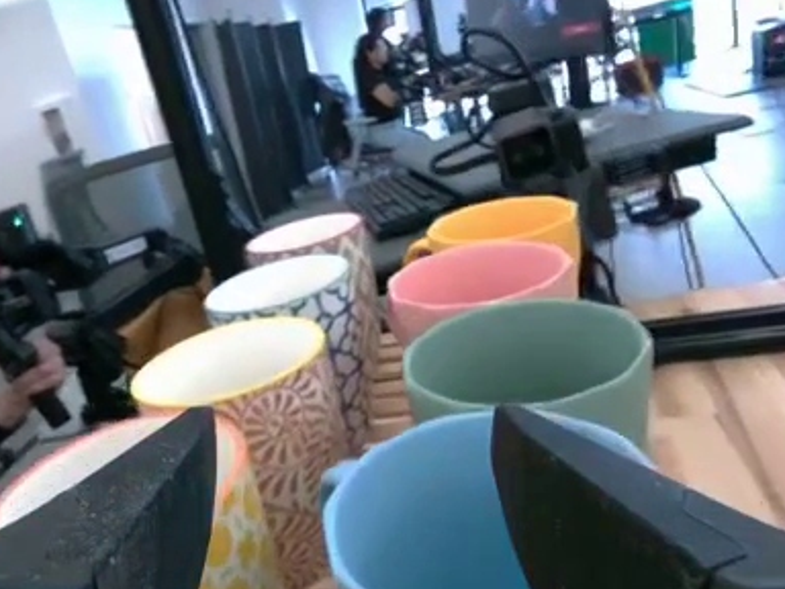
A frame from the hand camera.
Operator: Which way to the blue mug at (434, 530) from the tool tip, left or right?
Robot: right
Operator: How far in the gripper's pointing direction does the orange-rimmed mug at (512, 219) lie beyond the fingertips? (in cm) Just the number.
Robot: 33.4
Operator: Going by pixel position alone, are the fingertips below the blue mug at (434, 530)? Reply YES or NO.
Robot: NO.
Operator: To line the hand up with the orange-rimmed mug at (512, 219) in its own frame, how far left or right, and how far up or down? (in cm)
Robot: 12.9 to the right; 3.7 down
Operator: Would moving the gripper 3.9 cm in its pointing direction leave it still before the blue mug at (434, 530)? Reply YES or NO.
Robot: YES.
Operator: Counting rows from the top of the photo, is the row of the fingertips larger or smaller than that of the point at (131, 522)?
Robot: Smaller.
